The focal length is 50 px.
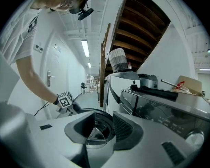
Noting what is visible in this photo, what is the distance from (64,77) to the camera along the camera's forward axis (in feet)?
4.514

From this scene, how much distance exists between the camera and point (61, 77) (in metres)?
1.254

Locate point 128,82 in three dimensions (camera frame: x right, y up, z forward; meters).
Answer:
(0.341, 0.021, 0.705)

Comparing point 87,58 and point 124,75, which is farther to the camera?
point 87,58

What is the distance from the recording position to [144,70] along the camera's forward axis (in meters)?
1.496

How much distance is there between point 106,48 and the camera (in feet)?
5.082

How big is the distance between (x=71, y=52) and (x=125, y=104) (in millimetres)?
2479

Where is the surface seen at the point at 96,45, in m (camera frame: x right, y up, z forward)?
(-0.351, 1.724, 1.990)

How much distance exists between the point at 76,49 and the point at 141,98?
10.186 ft

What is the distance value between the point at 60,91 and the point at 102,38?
7.264 feet

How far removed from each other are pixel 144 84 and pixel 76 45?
2919 mm

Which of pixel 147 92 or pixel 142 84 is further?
pixel 142 84

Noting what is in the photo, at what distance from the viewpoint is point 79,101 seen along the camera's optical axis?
212.0cm

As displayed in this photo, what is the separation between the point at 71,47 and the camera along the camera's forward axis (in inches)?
63.23

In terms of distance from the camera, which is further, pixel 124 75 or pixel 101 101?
pixel 101 101

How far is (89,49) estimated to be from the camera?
2.258 meters

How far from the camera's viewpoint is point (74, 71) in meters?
2.150
